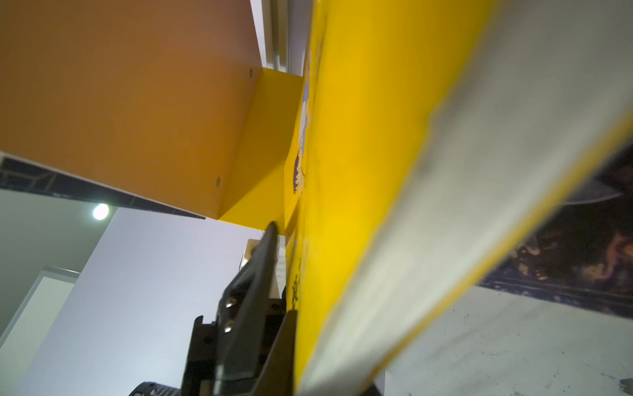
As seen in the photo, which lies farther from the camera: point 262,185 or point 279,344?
point 262,185
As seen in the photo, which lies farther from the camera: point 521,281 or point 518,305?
point 518,305
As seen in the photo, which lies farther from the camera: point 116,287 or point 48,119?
point 116,287
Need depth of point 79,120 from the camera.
9.0 centimetres
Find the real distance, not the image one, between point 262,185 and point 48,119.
19.4 centimetres
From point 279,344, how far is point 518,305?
37.3 centimetres
